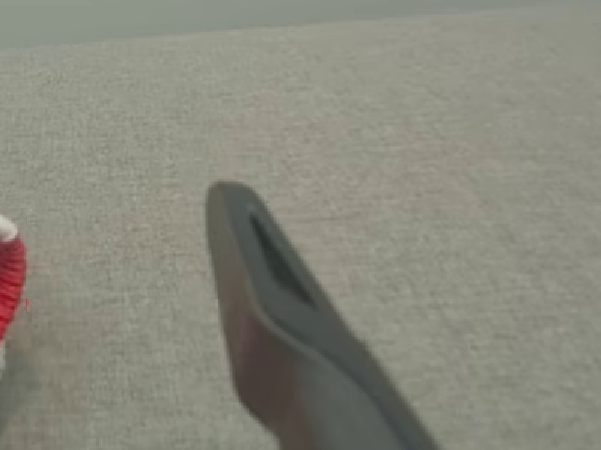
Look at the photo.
camera distance: the spot at (161, 267) less than the spot at (414, 447)?
Options: Yes | No
=> No
camera distance: the spot at (582, 66) less than the spot at (329, 377)?
Options: Yes | No
=> No
camera distance: the spot at (538, 277) less than the spot at (478, 3)?
Options: Yes | No
=> Yes
Give the depth of the spot at (466, 208) relative to the camera.
Options: 12.0 cm | 24.7 cm | 5.8 cm
=> 24.7 cm
Using depth, how far is the spot at (161, 267) from the spot at (582, 66)?
Options: 83.7 cm | 32.4 cm | 20.2 cm | 52.1 cm
=> 20.2 cm
How far do you reckon the spot at (414, 447) is from the spot at (329, 377)? (Unit: centimeters)
=> 1.0 cm
